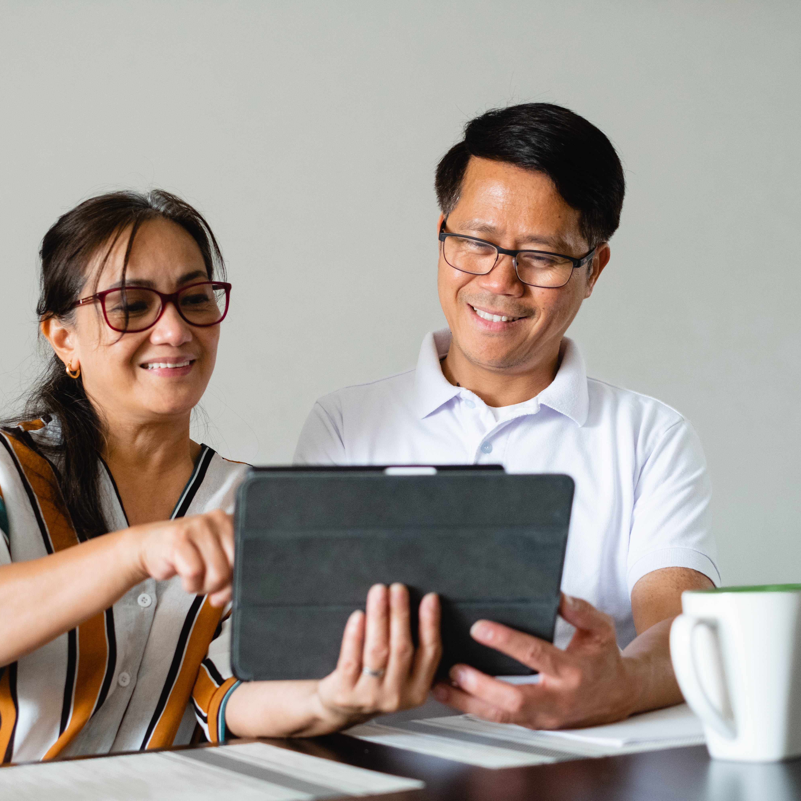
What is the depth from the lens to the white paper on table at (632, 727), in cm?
99.2
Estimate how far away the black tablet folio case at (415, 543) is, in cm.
85.9
